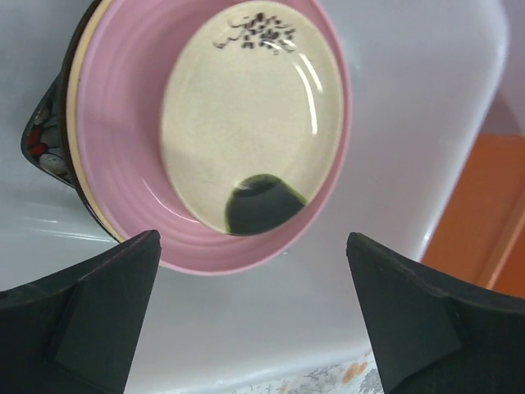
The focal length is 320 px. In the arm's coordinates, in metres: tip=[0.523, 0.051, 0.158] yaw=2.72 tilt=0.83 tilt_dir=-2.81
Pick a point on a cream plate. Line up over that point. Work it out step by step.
Cream plate: pixel (252, 115)
Going straight down, the gripper lands at: (189, 201)
Error right in the image ≈ 0.055 m
Error up in the image ≈ 0.048 m
Image right, in the arm's axes = (cos(yaw), sin(yaw)) = (cos(2.72), sin(2.72)) = (-0.912, 0.409)
Image up, in the arm's axes = (-sin(yaw), cos(yaw)) = (-0.409, -0.912)
Move = error right × image right + error up × image up = 0.055 × (-0.912, 0.409) + 0.048 × (-0.409, -0.912) = (-0.070, -0.021) m
Target = tip + move = (0.523, 0.051) + (-0.070, -0.021) = (0.453, 0.030) m
Distance to move = √((-0.070)² + (-0.021)²) = 0.073 m
Lined up before the move (within 0.02 m)? 0.073 ≥ 0.02, so no
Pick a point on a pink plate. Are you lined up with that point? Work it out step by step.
Pink plate: pixel (141, 36)
Going straight down, the gripper lands at: (189, 201)
Error right in the image ≈ -0.015 m
Error up in the image ≈ 0.091 m
Image right, in the arm's axes = (cos(yaw), sin(yaw)) = (cos(2.72), sin(2.72)) = (-0.912, 0.409)
Image up, in the arm's axes = (-sin(yaw), cos(yaw)) = (-0.409, -0.912)
Move = error right × image right + error up × image up = -0.015 × (-0.912, 0.409) + 0.091 × (-0.409, -0.912) = (-0.024, -0.089) m
Target = tip + move = (0.523, 0.051) + (-0.024, -0.089) = (0.499, -0.038) m
Distance to move = √((-0.024)² + (-0.089)²) = 0.092 m
Lined up (within 0.02 m)? 0.092 ≥ 0.02, so no
